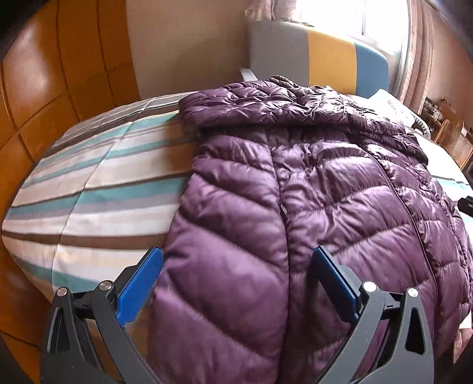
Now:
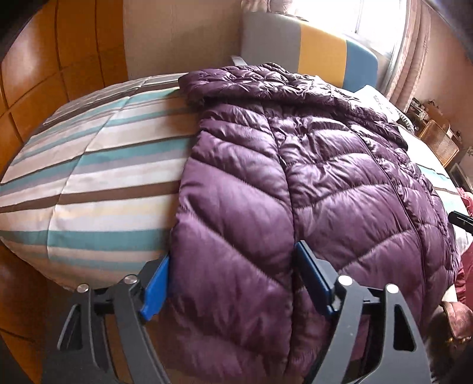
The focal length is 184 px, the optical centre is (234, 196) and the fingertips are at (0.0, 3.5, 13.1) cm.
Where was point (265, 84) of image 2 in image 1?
[269, 105]
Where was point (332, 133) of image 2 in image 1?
[345, 163]
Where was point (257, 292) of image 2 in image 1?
[236, 365]
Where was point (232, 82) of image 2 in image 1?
[232, 106]
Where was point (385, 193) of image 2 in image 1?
[403, 239]
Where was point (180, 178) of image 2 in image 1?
[167, 234]
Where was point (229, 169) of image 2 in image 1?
[217, 230]
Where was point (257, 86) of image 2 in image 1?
[258, 110]
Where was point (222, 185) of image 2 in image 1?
[205, 253]
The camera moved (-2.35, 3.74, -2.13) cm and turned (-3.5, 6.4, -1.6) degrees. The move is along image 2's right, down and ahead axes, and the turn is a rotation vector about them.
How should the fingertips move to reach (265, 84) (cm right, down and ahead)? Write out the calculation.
Match in image 1: (269, 105)
Lens distortion: too large to triangulate
Depth: about 24.7 cm
Right of the camera: about 4.9 cm
Down from the camera: about -17.5 cm
Offset = (right, down, depth) - fingertips = (4.9, -17.5, 24.7) - (0.0, 3.5, 13.1) = (4.9, -21.0, 11.6) cm
Is that point where the fingertips would close? no
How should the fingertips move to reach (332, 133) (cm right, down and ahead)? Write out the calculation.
Match in image 1: (345, 163)
Lens distortion: too large to triangulate
Depth: about 20.3 cm
Right of the camera: about 12.7 cm
Down from the camera: about -8.1 cm
Offset = (right, down, depth) - fingertips = (12.7, -8.1, 20.3) - (0.0, 3.5, 13.1) = (12.7, -11.6, 7.2) cm
Is that point where the fingertips would close? no
